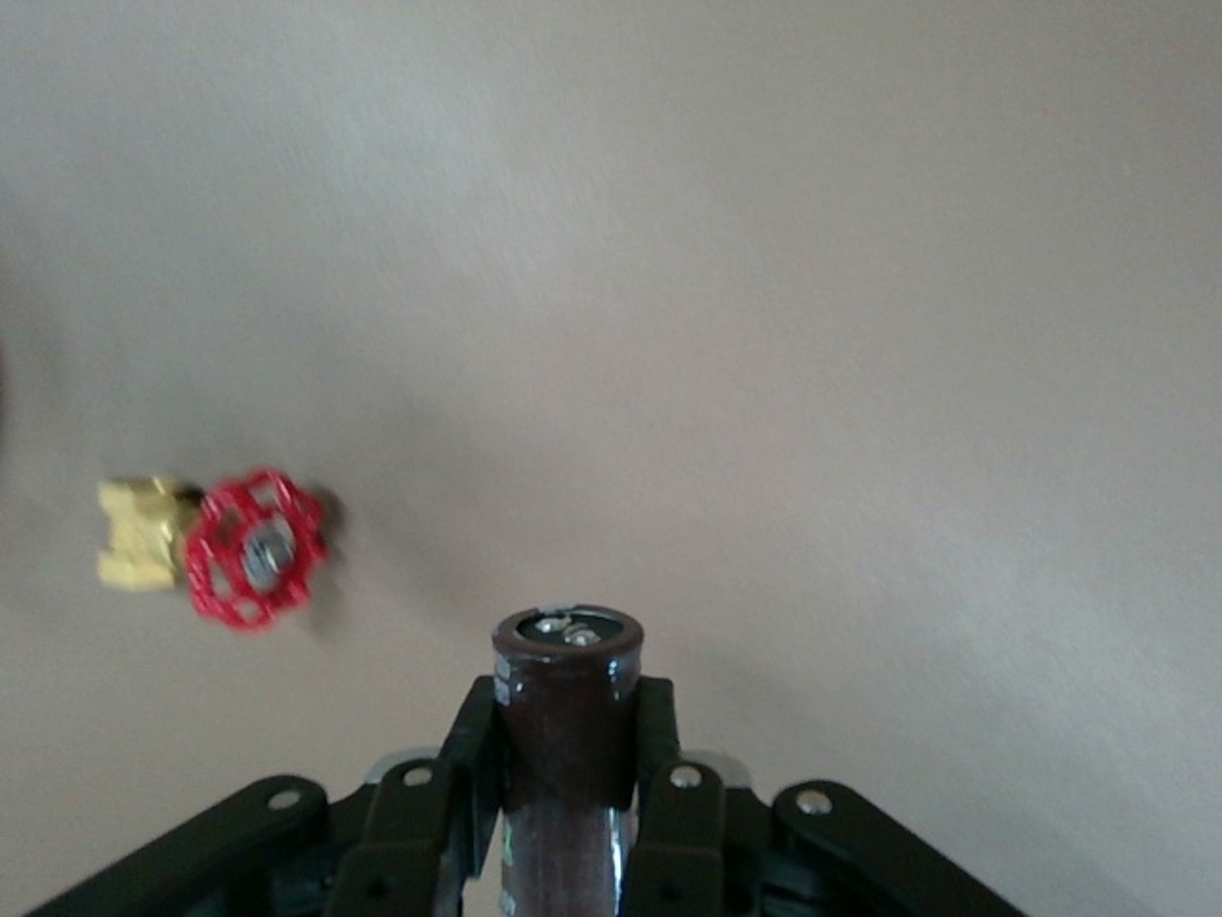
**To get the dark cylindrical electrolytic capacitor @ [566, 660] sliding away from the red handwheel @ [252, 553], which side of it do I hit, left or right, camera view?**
Left

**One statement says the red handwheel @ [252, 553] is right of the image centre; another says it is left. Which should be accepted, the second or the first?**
The second

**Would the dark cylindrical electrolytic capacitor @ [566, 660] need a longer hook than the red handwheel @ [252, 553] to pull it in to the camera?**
No

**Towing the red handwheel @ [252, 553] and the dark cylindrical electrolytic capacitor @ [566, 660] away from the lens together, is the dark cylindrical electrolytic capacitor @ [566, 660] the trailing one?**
Yes

